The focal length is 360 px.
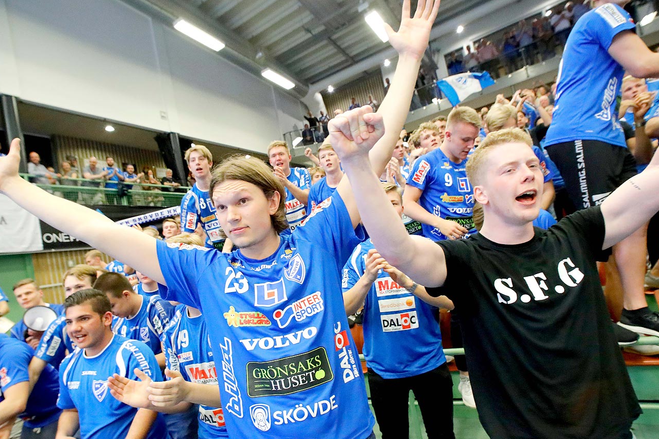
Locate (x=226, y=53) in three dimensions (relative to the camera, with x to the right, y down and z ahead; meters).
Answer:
(-4.44, -6.97, 16.00)

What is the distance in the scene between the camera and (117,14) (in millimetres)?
12406

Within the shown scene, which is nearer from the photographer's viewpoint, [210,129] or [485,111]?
[485,111]

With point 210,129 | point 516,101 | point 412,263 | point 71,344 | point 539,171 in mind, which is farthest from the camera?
point 210,129

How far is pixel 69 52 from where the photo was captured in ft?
35.7

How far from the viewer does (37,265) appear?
8.52 metres

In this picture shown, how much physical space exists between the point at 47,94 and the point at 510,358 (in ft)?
42.0

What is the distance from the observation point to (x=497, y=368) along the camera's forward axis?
3.96 ft

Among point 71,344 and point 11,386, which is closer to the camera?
point 11,386

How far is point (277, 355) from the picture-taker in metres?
1.21

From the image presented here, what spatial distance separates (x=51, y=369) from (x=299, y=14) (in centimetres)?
1517

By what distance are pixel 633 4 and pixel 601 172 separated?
47.5 ft

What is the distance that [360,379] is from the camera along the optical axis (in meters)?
1.35

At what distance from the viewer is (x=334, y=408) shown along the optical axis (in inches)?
47.1

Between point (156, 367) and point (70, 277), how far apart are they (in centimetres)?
192

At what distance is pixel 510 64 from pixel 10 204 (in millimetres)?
16343

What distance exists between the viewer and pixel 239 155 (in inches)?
63.7

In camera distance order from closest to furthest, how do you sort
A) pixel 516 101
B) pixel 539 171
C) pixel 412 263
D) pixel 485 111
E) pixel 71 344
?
pixel 412 263
pixel 539 171
pixel 71 344
pixel 516 101
pixel 485 111

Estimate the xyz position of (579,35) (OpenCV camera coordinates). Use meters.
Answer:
(1.44, -1.05, 2.25)

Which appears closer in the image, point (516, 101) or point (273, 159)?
point (273, 159)

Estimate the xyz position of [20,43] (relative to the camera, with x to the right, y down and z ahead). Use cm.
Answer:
(-818, -460, 975)

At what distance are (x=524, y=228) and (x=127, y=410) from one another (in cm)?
227

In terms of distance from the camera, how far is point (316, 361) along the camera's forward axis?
1.22m
